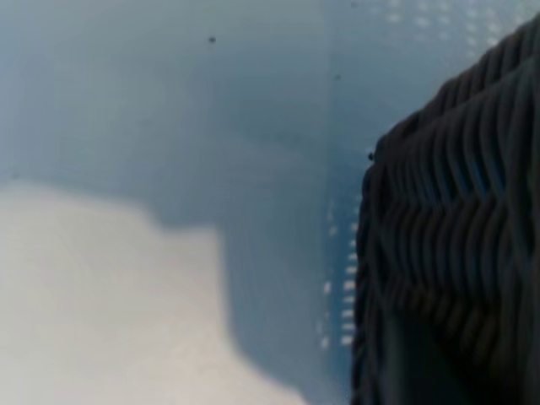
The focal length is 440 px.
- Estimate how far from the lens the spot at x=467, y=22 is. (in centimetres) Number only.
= 15.1
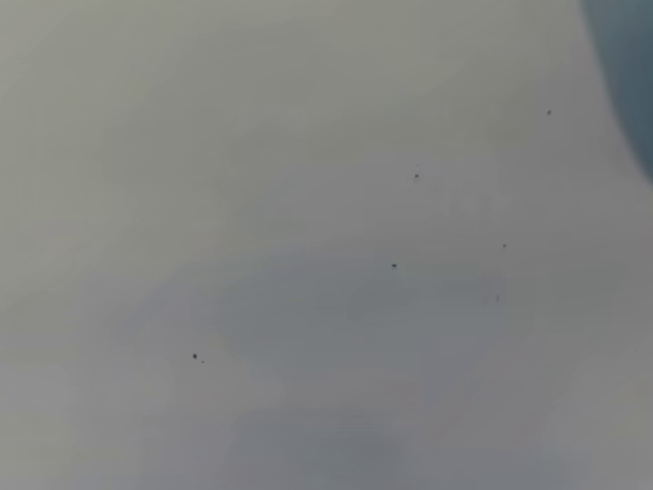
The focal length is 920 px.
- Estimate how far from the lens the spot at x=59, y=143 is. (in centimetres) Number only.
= 38.5
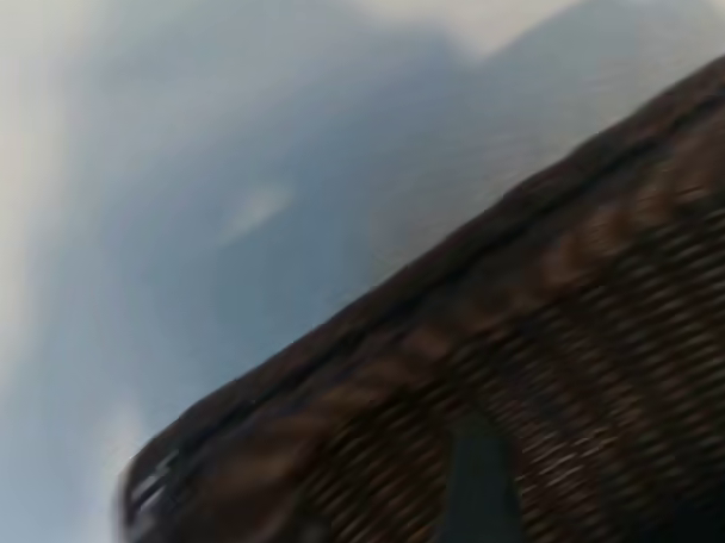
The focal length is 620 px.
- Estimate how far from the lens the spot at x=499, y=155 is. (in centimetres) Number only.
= 24.8
